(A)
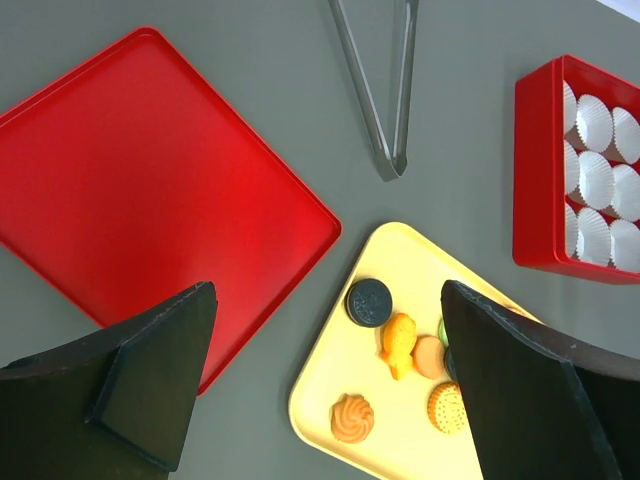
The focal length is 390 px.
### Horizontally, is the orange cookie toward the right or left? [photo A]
right

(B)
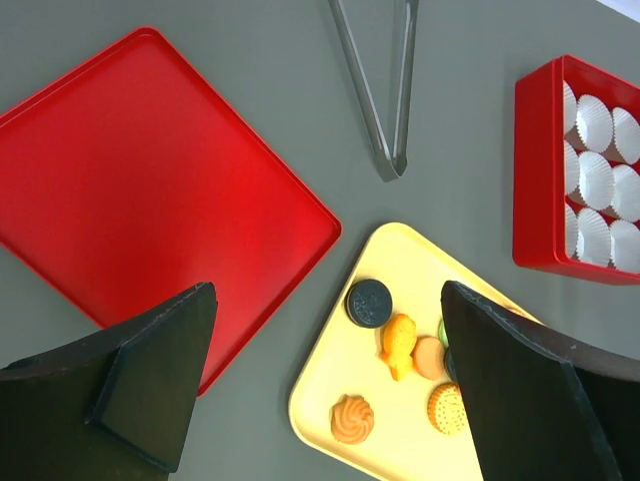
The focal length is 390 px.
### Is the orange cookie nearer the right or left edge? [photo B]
right

